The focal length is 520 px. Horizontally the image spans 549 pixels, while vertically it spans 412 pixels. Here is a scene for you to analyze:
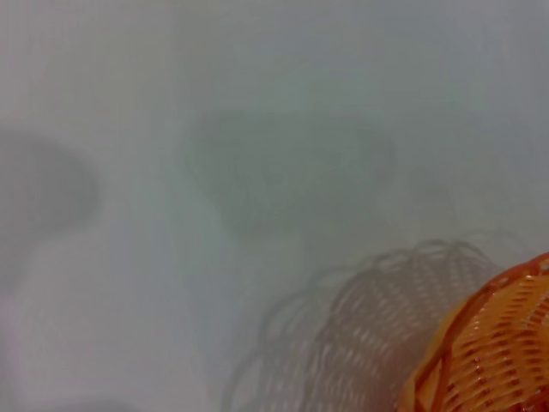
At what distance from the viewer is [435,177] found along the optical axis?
299 millimetres

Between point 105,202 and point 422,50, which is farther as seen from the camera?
point 422,50

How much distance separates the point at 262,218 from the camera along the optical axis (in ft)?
0.721

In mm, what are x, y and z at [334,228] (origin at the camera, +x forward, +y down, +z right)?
(243, 10, 31)

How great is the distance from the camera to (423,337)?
25.9 cm

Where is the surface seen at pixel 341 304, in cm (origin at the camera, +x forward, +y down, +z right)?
(23.4, 4.3, 3.3)

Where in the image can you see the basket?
[497,352]

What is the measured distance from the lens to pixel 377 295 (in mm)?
248

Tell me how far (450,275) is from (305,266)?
3.95 inches

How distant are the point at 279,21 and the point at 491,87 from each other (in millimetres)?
183

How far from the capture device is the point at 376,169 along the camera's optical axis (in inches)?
10.65

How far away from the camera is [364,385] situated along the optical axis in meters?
0.230

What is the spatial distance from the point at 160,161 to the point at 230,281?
53 millimetres

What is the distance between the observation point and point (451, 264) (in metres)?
0.287

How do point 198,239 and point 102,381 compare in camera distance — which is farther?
point 198,239

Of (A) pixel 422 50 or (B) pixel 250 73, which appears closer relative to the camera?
(B) pixel 250 73

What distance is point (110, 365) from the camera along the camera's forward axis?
17.0cm

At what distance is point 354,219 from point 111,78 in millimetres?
127
